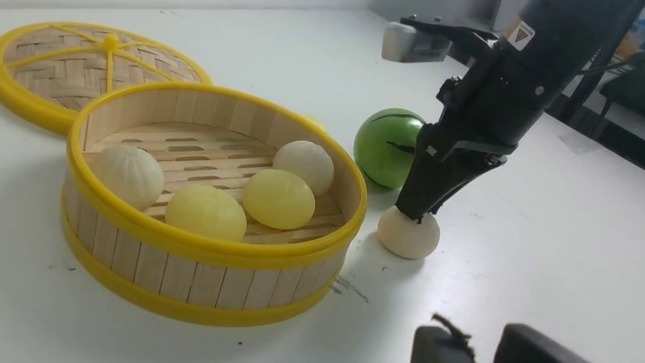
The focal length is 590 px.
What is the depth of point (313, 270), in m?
0.389
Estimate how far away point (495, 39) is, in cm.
41.1
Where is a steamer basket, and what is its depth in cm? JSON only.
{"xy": [211, 130], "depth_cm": 53.0}
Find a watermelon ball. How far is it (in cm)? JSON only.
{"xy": [386, 137], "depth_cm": 54.5}
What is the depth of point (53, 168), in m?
0.476
